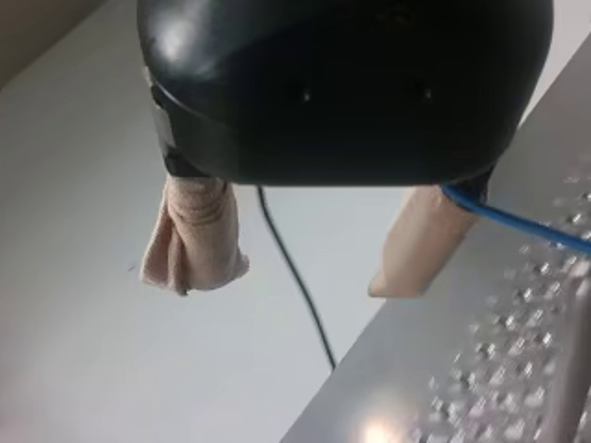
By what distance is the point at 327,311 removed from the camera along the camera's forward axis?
1153mm

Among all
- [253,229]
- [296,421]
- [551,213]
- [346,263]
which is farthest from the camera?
[253,229]

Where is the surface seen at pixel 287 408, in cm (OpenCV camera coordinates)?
(-1.6, 35.8, 106.2)

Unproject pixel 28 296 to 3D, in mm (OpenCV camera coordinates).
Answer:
(-670, 188, 1393)

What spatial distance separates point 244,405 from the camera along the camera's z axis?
3.574ft

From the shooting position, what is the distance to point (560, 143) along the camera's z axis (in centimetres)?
37.0

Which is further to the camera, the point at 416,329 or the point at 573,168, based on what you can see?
the point at 573,168

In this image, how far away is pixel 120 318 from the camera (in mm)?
1282

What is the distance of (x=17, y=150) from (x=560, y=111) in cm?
180.9

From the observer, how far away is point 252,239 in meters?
1.34

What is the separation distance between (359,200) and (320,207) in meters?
0.09

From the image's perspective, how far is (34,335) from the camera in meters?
1.31

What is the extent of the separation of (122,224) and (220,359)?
1.689 ft

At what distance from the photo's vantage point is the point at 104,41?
211.5 cm

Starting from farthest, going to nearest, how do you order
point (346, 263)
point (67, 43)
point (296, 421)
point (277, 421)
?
point (67, 43)
point (346, 263)
point (277, 421)
point (296, 421)

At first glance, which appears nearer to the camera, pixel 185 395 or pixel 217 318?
pixel 185 395

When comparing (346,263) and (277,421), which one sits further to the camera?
(346,263)

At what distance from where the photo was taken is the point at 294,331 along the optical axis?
115.4cm

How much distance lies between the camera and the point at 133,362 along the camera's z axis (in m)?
1.20

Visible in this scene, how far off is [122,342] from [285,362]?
38.5cm

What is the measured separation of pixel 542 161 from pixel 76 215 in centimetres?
140.0

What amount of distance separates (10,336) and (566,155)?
52.27 inches

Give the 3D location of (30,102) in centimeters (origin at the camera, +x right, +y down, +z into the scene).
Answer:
(-94.4, -42.4, 199.9)
